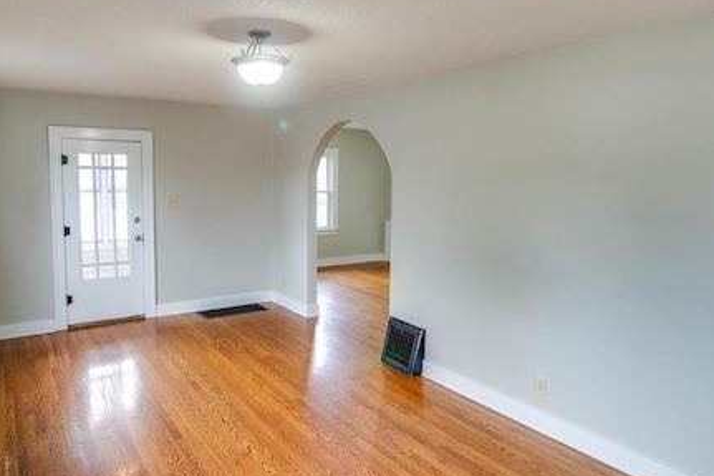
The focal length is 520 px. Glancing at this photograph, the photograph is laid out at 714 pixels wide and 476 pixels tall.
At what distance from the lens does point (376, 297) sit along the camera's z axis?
6.92 meters

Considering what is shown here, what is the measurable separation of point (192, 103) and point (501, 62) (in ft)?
11.1

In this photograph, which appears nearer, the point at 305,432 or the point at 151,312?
the point at 305,432

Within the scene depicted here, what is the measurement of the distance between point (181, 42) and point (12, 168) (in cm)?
280

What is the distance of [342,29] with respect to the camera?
2.72 m

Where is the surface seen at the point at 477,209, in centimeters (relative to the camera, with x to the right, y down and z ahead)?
(83, -20, 370)

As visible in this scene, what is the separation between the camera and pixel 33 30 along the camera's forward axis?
2642mm

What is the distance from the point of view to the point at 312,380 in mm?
4036

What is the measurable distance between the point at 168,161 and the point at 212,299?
1654 mm

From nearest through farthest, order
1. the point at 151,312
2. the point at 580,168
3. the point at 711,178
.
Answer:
1. the point at 711,178
2. the point at 580,168
3. the point at 151,312

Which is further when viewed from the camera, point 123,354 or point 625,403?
point 123,354

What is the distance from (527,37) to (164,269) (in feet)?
14.0

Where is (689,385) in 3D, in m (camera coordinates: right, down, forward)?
(1.64, 0.73, 2.74)

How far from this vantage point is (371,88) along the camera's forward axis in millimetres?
4509

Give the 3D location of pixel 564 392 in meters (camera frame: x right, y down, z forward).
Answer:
(1.24, 0.93, 3.28)

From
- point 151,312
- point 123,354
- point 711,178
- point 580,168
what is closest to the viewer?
point 711,178

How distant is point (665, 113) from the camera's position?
2.73m

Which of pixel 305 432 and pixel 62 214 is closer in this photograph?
pixel 305 432

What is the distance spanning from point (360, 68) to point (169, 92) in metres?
2.04

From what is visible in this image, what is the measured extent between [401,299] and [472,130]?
153 centimetres

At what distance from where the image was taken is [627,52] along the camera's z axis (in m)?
2.86

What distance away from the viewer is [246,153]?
234 inches

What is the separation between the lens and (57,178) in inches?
188
